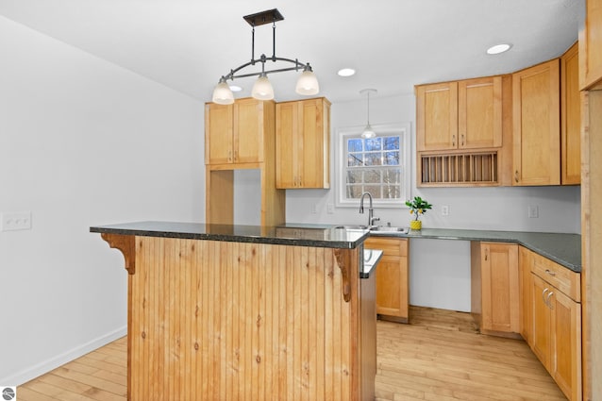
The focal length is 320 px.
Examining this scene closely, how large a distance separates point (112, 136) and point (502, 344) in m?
3.98

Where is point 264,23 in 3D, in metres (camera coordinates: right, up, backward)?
(-0.25, 1.20, -2.18)

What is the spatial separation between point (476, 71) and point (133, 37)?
9.92ft

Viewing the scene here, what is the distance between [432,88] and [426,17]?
138cm

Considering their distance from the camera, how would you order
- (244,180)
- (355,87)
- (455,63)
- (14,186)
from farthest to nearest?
(244,180) → (355,87) → (455,63) → (14,186)

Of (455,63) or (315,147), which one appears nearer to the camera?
(455,63)

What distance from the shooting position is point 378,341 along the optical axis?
115 inches

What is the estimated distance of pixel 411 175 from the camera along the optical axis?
150 inches

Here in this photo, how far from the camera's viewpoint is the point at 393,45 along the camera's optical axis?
2.57 m

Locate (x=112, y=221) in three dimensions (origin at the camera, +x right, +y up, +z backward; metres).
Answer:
(-1.73, -0.19, -2.95)

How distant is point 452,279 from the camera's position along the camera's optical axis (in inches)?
143

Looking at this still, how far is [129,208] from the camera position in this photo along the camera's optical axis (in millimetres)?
3119

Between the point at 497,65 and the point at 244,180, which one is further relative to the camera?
the point at 244,180

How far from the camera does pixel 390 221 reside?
390 cm

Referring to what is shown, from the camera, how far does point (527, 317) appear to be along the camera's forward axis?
8.83 feet

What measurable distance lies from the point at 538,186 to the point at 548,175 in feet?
1.13

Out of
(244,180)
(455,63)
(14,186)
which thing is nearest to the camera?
(14,186)

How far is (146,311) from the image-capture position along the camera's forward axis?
6.27ft

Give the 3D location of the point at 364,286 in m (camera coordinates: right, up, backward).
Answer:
(0.34, -0.45, -1.71)

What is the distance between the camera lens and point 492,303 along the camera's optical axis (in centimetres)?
296

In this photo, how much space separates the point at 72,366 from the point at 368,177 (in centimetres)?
344

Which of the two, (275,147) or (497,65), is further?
(275,147)

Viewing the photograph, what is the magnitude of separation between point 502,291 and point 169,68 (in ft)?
12.2
